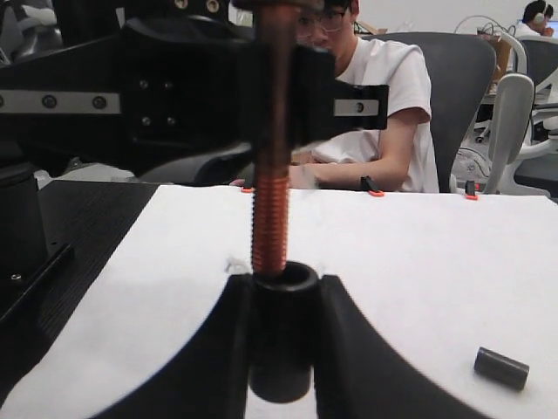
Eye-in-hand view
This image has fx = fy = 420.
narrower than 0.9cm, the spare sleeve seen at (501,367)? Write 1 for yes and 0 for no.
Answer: 0
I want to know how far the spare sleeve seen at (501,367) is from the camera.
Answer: around 29.8cm
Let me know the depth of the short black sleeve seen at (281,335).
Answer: around 9.9cm
